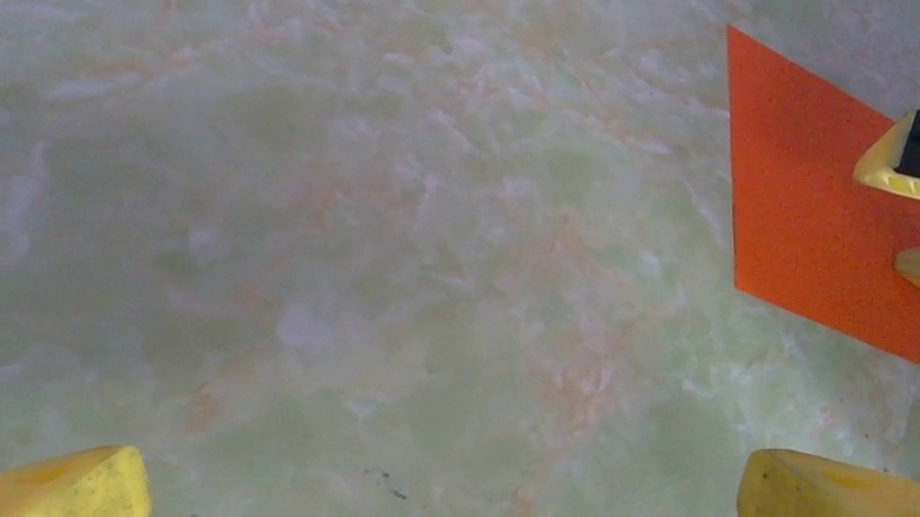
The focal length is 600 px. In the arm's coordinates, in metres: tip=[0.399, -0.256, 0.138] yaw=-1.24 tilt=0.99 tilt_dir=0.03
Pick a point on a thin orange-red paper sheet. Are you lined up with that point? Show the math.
Thin orange-red paper sheet: pixel (820, 237)
Where the gripper would land if lowered vertically: (293, 479)
Error right in the picture ≈ 0.302 m
Error up in the picture ≈ 0.148 m
Picture right, in the arm's axes = (cos(yaw), sin(yaw)) = (cos(-1.24), sin(-1.24)) = (0.325, -0.946)
Picture up, in the arm's axes = (-sin(yaw), cos(yaw)) = (0.946, 0.325)
Move = error right × picture right + error up × picture up = 0.302 × (0.325, -0.946) + 0.148 × (0.946, 0.325) = (0.238, -0.238) m
Target = tip + move = (0.399, -0.256) + (0.238, -0.238) = (0.637, -0.494) m
Length of the move = √(0.238² + (-0.238)²) = 0.337 m
Lined up (within 0.02 m)? 0.337 ≥ 0.02, so no
